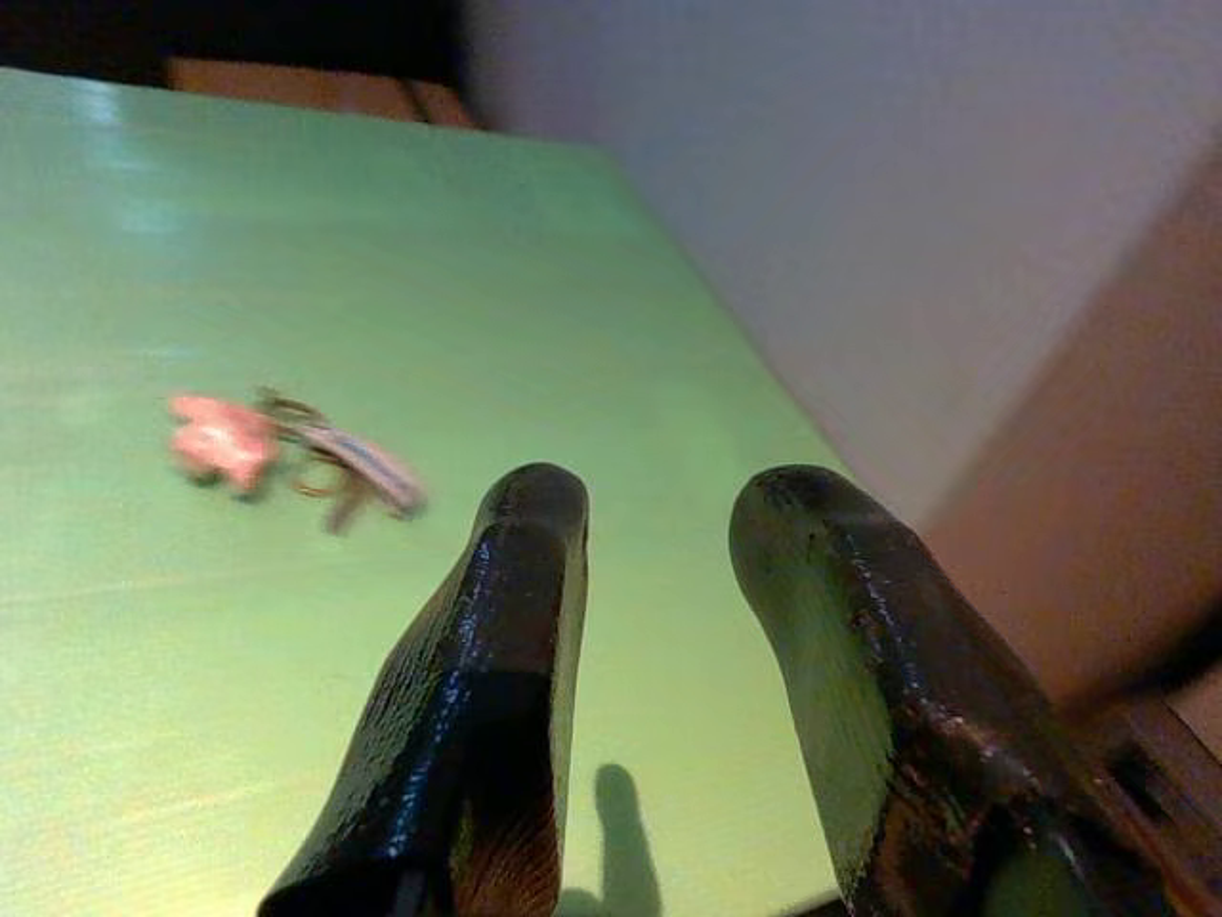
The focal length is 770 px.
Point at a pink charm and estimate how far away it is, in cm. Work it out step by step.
Pixel: (226, 438)
Edges: (178, 428), (274, 458)
Size in pixels = sqrt((274 - 178)^2 + (458 - 428)^2) = 101 px
Actual size: about 3.8 cm
Depth = focal length * actual size / size in pixels = 770 * 3.8 / 101 = 29.0 cm
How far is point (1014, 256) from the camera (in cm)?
32.3
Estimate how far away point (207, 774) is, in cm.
22.7
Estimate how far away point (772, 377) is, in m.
0.465
